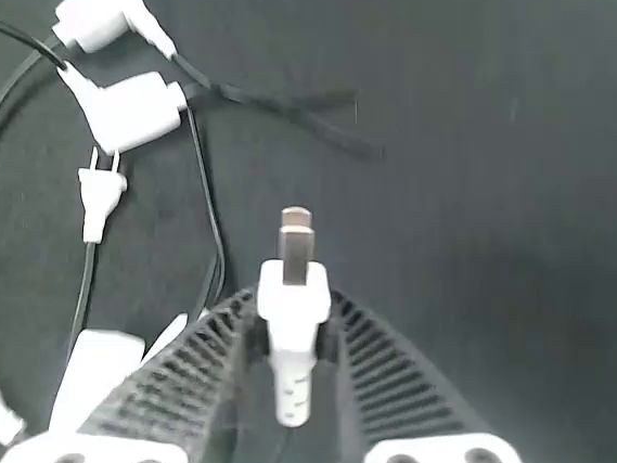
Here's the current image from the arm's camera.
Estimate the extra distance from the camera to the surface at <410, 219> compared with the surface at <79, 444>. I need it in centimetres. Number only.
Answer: 21.3
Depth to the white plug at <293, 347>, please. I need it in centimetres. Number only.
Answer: 11.8
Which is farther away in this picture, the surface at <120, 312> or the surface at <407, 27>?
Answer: surface at <407, 27>
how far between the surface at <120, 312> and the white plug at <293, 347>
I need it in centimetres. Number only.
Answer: 18.0
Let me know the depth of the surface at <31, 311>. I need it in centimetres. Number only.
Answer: 26.7
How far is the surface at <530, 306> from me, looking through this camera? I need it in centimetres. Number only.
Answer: 27.6
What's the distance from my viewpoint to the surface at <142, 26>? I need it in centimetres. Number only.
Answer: 31.0
